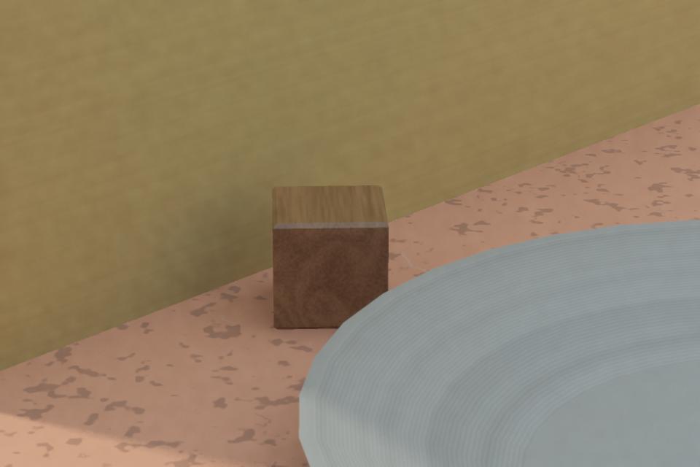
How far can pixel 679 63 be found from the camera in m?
0.683

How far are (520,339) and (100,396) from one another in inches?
4.05

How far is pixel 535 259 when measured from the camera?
0.508 meters

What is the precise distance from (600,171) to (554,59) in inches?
1.53

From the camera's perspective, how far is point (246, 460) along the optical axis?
17.66 inches

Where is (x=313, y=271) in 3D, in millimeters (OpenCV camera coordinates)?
(-9, 10, 509)

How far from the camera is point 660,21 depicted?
66.7cm

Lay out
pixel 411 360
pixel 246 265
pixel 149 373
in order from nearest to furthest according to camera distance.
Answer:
pixel 411 360
pixel 149 373
pixel 246 265

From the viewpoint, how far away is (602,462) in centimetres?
43.9

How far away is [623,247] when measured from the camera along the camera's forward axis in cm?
51.8

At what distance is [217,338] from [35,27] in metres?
0.095

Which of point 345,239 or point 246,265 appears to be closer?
point 345,239

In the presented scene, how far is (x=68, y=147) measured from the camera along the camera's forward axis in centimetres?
49.0

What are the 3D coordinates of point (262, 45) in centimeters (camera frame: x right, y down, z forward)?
(-2.4, -5.0, 53.0)

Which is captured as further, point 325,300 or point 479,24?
point 479,24

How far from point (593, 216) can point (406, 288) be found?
4.94 inches

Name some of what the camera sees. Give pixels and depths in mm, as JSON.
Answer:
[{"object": "cube", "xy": [327, 253], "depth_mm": 508}]

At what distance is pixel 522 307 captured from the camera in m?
0.493
